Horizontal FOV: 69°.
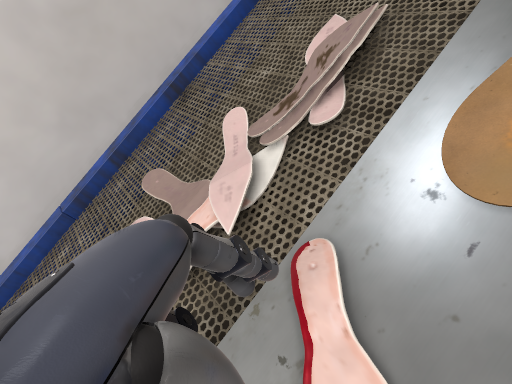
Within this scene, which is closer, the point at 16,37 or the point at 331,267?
the point at 331,267

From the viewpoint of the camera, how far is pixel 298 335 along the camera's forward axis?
0.345m

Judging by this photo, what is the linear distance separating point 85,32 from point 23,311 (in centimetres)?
82.9

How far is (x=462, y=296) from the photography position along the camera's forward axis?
0.929 ft

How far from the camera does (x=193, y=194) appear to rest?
1.815ft

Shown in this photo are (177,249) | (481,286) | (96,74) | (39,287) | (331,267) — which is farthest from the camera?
(96,74)

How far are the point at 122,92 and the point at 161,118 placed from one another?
12.2cm

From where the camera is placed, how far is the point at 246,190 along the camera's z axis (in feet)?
1.560

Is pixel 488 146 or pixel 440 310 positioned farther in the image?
pixel 488 146

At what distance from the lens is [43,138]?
2.611ft

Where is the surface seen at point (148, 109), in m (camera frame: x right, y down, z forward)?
(-0.228, -0.175, 0.796)

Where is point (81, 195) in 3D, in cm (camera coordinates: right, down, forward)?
(-36.3, 0.7, 78.0)

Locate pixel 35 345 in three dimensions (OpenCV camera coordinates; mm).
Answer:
(-44, 30, 74)

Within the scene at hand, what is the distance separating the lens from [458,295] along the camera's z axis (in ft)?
0.935

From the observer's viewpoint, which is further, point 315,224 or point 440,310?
point 315,224

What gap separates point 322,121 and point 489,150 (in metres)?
0.189

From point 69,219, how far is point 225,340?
540mm

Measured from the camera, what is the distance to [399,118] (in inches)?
16.28

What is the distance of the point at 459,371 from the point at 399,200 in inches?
6.01

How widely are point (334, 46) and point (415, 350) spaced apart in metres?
0.396

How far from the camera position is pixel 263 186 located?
1.588 ft

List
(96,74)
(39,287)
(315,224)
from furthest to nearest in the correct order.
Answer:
1. (96,74)
2. (315,224)
3. (39,287)

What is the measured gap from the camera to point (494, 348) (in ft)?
0.836
